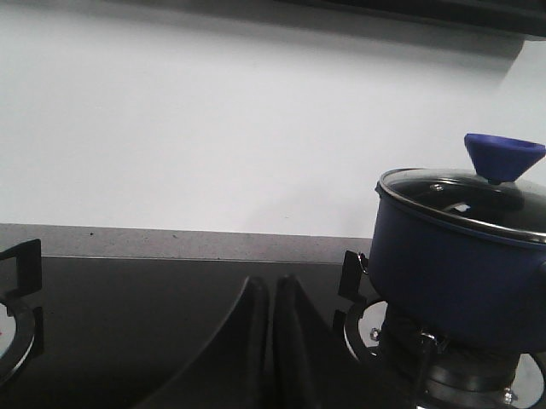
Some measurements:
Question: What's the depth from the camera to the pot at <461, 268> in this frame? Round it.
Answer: 28 centimeters

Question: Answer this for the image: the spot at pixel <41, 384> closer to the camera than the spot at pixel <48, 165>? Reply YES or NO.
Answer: YES

